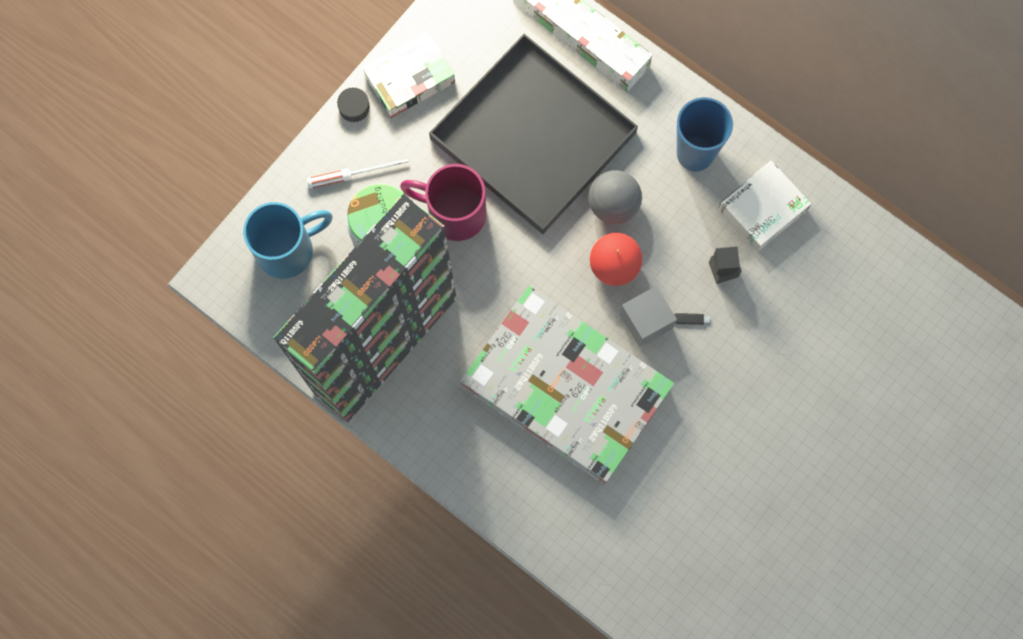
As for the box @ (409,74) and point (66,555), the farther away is point (66,555).
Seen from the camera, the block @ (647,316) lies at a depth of 1.81 m.
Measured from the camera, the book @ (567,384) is 1.81 m away.
